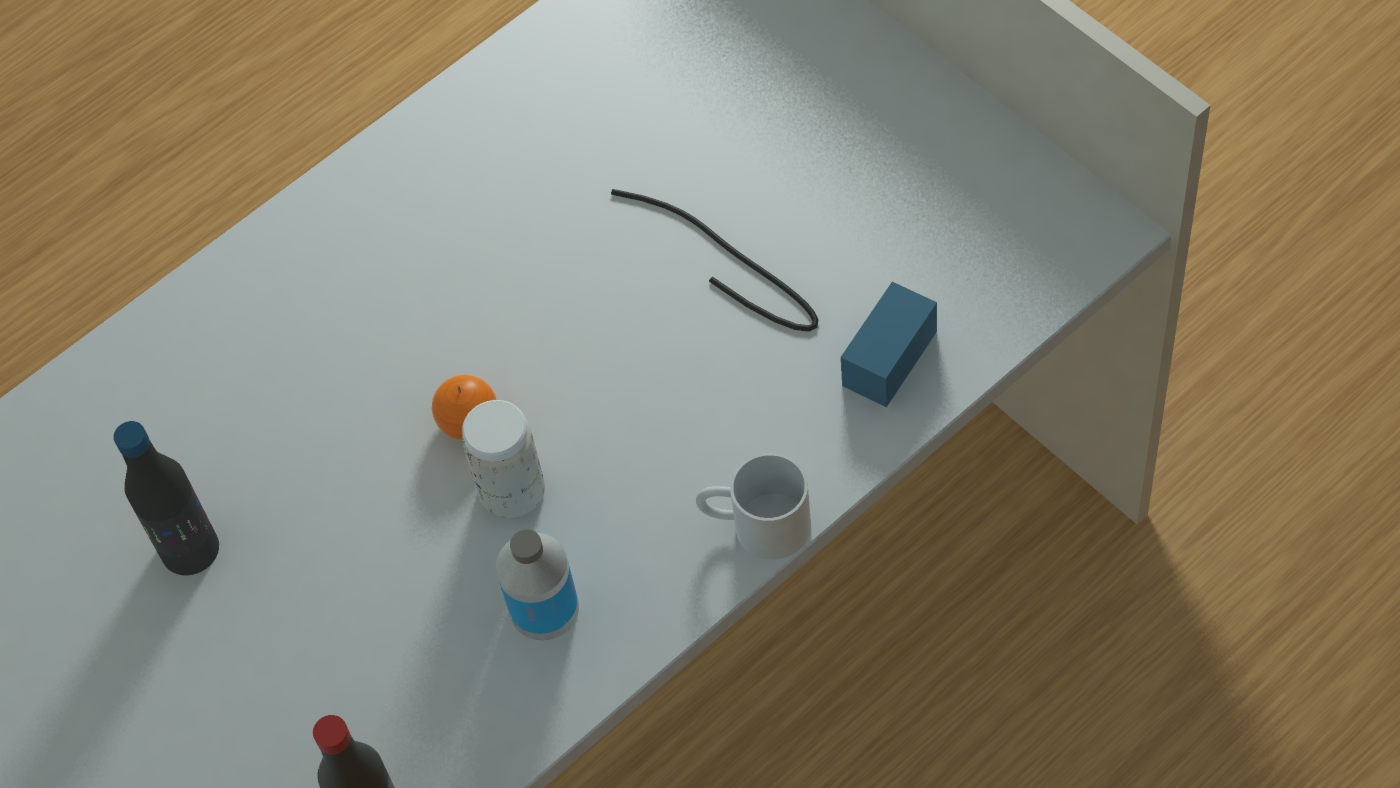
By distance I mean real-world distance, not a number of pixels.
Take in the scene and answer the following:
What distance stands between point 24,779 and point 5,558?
248 millimetres

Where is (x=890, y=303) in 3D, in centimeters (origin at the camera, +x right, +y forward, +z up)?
(19.5, 261.7, 9.2)

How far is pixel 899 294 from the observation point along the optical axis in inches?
103.22

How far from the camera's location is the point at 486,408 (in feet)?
8.211

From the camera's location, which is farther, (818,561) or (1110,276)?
(818,561)

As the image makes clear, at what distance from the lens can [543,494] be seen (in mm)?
2590

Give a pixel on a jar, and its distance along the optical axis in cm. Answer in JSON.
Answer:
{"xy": [503, 459], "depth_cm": 248.6}

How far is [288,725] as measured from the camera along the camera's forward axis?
8.158ft

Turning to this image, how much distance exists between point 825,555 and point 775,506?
69.6cm

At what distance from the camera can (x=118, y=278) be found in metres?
3.557

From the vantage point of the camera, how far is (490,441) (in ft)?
8.146

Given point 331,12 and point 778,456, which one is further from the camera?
point 331,12

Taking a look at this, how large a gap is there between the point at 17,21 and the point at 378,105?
1.926 feet

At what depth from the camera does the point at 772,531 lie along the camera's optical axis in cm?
248.9

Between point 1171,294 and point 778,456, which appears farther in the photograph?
point 1171,294

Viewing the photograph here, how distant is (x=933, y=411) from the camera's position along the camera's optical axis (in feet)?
8.572

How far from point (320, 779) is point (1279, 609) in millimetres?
1369

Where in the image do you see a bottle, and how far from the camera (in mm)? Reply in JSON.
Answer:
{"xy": [537, 585], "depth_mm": 2427}

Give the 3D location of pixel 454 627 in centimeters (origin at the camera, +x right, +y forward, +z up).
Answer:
(-24.2, 252.8, -23.0)
